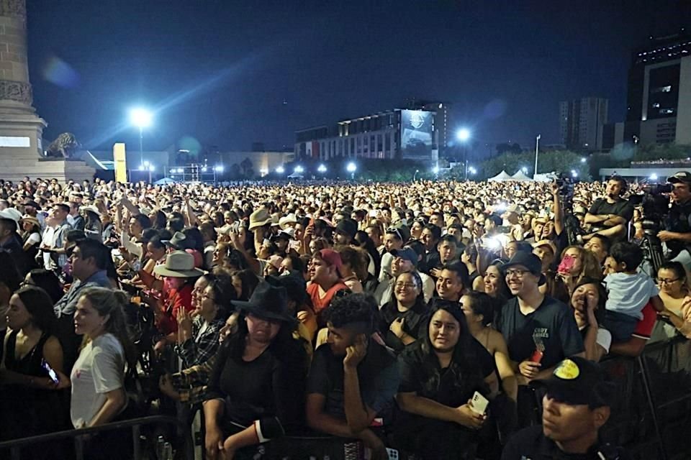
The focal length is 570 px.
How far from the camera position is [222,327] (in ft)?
13.9

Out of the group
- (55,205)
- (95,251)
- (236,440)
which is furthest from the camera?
(55,205)

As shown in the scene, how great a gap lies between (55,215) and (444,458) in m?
8.18

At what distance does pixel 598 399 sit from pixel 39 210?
13.5 m

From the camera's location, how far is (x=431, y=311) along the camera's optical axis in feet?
12.7

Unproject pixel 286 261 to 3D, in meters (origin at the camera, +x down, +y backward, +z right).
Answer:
(0.34, -6.23, -0.64)

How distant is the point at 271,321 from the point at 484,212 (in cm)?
1003

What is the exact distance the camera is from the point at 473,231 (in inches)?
397

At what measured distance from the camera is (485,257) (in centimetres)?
738

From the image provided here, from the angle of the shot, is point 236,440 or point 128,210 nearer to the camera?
point 236,440

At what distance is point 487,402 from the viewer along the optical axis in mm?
3611

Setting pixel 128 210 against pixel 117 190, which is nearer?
pixel 128 210

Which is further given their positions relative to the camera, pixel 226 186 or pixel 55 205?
pixel 226 186

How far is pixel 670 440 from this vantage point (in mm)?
4719

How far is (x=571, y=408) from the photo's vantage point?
2822 mm

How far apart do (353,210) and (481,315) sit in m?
9.28

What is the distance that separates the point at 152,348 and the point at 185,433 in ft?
4.68

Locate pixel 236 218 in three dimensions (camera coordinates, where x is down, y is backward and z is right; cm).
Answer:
(-23, -1178, -224)

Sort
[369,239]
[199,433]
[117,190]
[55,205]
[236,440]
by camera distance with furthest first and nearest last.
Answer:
[117,190]
[55,205]
[369,239]
[199,433]
[236,440]

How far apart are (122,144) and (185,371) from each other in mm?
27895

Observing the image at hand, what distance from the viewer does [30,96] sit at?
28281 mm

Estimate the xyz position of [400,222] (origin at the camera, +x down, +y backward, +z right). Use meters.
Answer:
(-0.14, -10.69, 1.02)

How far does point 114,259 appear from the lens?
28.4 ft
